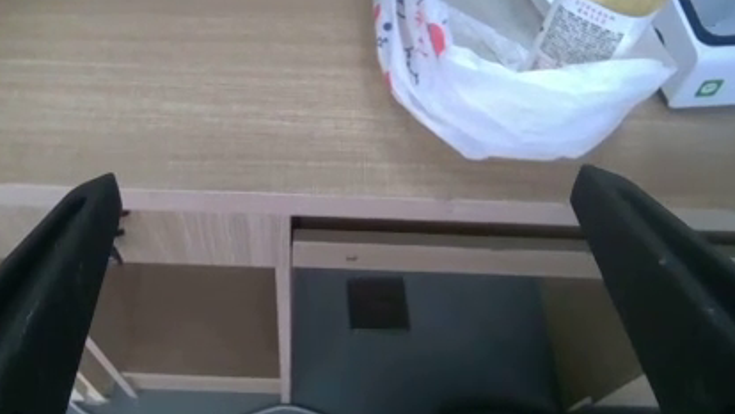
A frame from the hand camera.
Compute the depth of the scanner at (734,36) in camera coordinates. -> about 18.6 in
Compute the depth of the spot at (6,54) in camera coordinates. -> about 17.5 in
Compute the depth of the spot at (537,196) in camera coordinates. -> about 17.0 in
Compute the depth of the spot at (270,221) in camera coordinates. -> about 18.0 in
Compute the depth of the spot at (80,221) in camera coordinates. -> about 4.1 in
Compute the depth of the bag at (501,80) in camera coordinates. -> about 14.6 in
